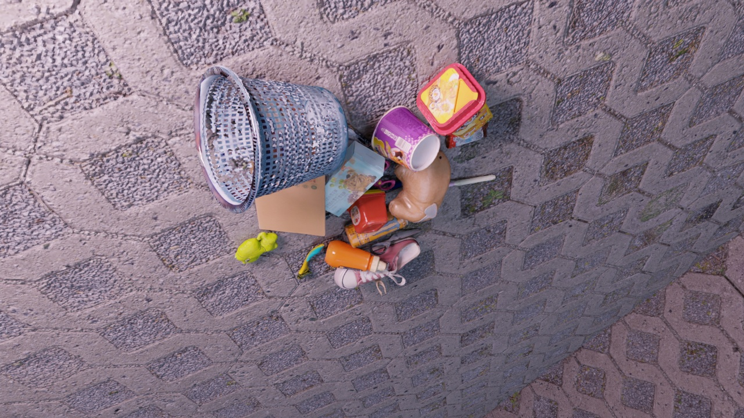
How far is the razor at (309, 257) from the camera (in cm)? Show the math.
Opposite edges: (319, 244), (299, 278)
Real size parallel to the image plane ≈ 9.9 cm
Apparent size = sqrt((319 - 299)^2 + (278 - 244)^2) = 39 px
Focal length ≈ 530 px
Depth = focal length * real size / apparent size = 530 * 9.9 / 39 = 134.5 cm
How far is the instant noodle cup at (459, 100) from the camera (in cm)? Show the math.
Opposite edges: (435, 76), (478, 129)
Real size parallel to the image plane ≈ 13.5 cm
Apparent size = sqrt((478 - 435)^2 + (129 - 76)^2) = 68 px
Depth = focal length * real size / apparent size = 530 * 13.5 / 68 = 105.2 cm
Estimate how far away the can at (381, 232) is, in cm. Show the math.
Opposite edges: (348, 242), (407, 221)
Real size parallel to the image plane ≈ 15.0 cm
Apparent size = sqrt((407 - 348)^2 + (242 - 221)^2) = 63 px
Depth = focal length * real size / apparent size = 530 * 15.0 / 63 = 126.2 cm
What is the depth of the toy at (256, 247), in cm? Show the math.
Opposite edges: (236, 258), (276, 234)
Real size parallel to the image plane ≈ 10.7 cm
Apparent size = sqrt((276 - 236)^2 + (258 - 234)^2) = 47 px
Depth = focal length * real size / apparent size = 530 * 10.7 / 47 = 120.7 cm
